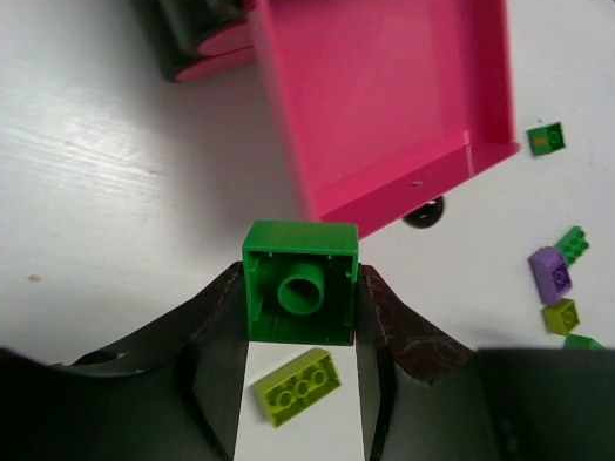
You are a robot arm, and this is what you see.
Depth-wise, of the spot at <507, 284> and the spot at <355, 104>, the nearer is the spot at <355, 104>.
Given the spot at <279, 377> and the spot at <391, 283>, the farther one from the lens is the spot at <391, 283>.
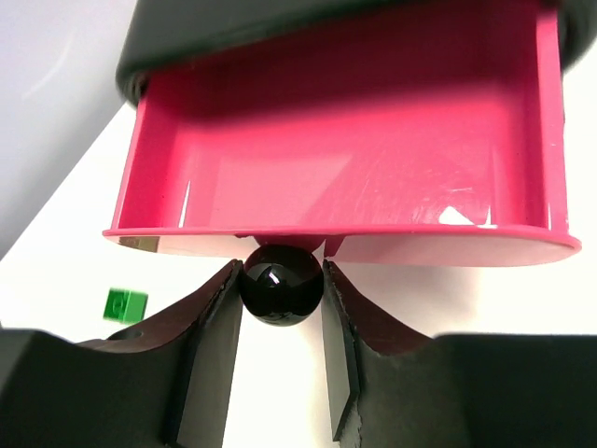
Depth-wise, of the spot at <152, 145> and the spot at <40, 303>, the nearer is the spot at <152, 145>.
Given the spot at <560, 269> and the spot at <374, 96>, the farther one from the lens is the spot at <560, 269>.
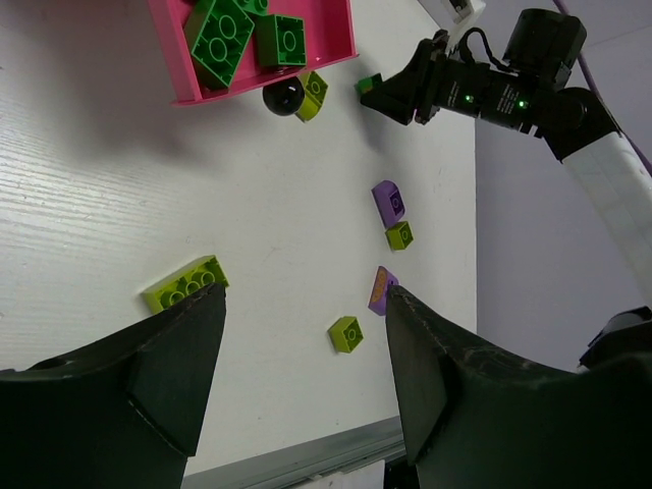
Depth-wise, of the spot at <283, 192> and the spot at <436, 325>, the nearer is the spot at <436, 325>.
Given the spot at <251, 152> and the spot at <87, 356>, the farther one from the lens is the spot at <251, 152>.
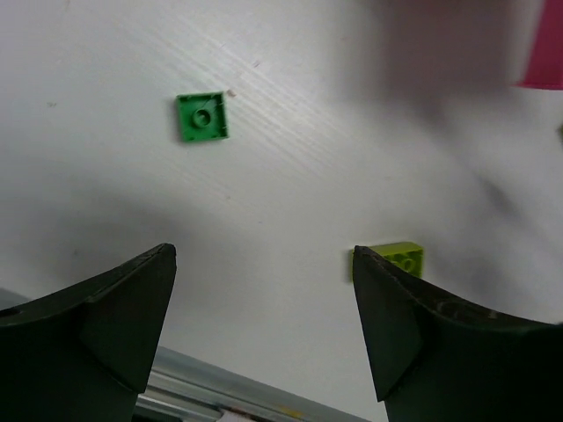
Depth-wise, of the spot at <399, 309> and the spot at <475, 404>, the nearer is the spot at <475, 404>.
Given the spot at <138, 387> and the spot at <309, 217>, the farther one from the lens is the spot at <309, 217>.
